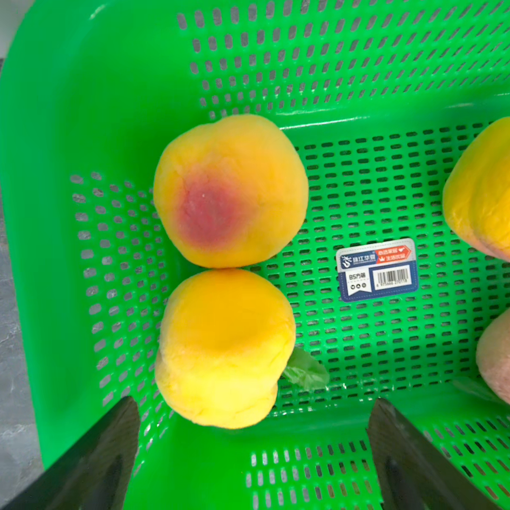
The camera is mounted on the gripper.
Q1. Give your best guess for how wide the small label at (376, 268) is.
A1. 0.034 metres, roughly.

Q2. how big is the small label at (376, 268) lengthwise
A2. close to 0.055 metres

